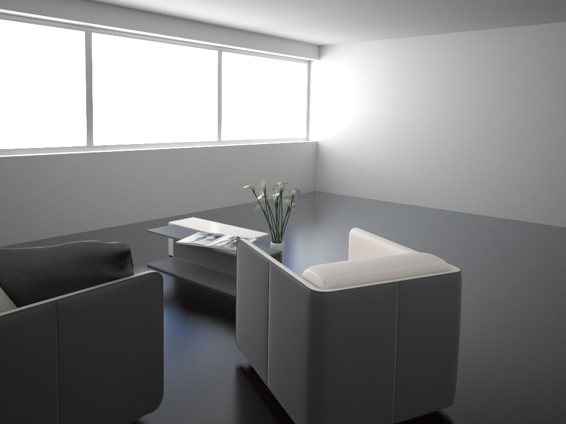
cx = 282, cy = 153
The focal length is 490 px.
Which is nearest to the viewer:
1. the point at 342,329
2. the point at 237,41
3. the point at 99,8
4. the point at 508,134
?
the point at 342,329

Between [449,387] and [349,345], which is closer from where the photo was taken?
[349,345]

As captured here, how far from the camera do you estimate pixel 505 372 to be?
8.35 ft

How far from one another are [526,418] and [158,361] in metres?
1.64

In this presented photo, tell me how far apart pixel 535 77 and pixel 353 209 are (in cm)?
290

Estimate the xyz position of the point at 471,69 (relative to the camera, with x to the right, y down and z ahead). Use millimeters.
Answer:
(2573, -1151, 6633)

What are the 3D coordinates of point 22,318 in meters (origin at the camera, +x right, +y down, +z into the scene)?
(-0.87, 0.55, 1.62)

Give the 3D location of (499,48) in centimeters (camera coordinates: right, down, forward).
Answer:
(284, -138, 638)

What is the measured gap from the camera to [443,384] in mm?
2111

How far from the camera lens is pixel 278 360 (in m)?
2.13

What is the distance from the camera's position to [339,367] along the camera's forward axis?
1.88 m

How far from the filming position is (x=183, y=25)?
6.15 meters

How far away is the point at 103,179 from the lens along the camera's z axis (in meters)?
5.47

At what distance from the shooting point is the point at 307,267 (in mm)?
4232

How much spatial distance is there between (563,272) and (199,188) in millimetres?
4269

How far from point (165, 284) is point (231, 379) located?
4.85ft

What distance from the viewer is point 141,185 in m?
5.84

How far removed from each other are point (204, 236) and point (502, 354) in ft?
7.43

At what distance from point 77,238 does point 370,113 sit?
4661 mm

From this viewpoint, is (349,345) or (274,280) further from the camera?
(274,280)

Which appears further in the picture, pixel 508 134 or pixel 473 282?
pixel 508 134

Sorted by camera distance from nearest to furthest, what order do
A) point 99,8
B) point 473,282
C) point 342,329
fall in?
point 342,329
point 473,282
point 99,8

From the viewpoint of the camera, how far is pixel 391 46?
7.40 meters
